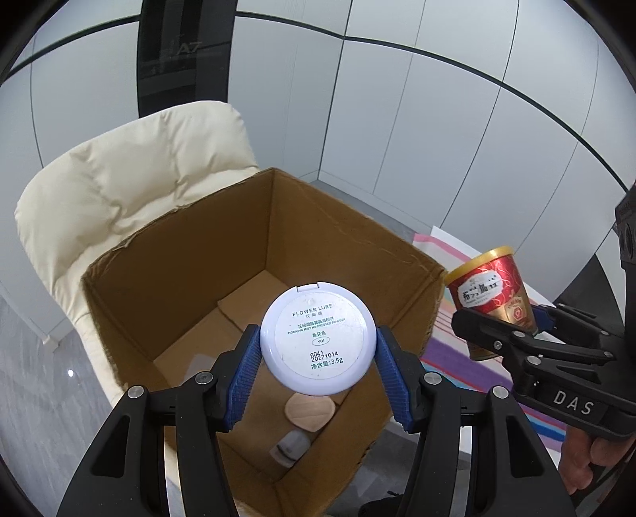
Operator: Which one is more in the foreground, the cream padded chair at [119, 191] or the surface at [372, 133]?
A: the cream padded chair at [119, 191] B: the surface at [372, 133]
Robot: A
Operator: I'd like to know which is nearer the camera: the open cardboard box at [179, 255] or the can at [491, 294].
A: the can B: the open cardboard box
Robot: A
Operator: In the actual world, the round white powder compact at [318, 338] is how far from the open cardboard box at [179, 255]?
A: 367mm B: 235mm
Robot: B
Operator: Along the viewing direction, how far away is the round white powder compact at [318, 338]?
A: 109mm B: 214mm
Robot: A
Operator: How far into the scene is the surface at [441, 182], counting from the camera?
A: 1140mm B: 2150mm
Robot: A
